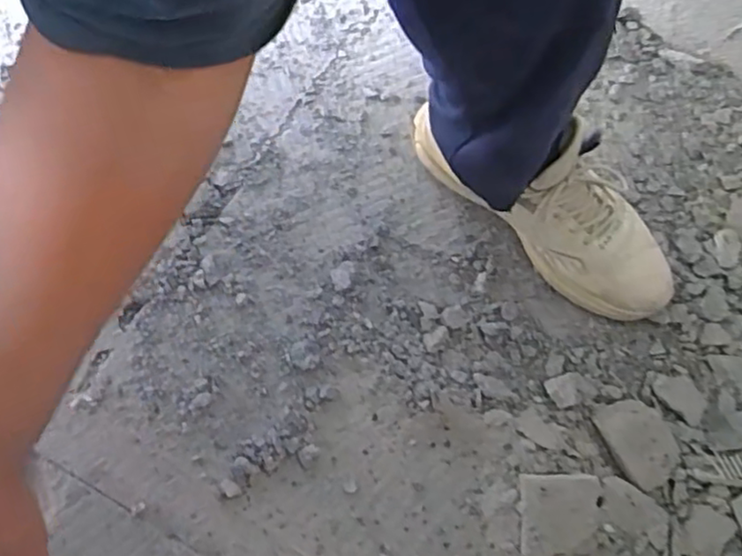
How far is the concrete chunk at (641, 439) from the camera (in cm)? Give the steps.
Endpoints: (615, 402), (664, 485)
True size ~ 8.4 cm
Size in the image = sqrt((664 - 615)**2 + (485 - 402)**2) = 96 px
Focal length ~ 670 px
Distance from the camera = focal length * true size / size in the image = 670 * 8.4 / 96 = 58.6 cm
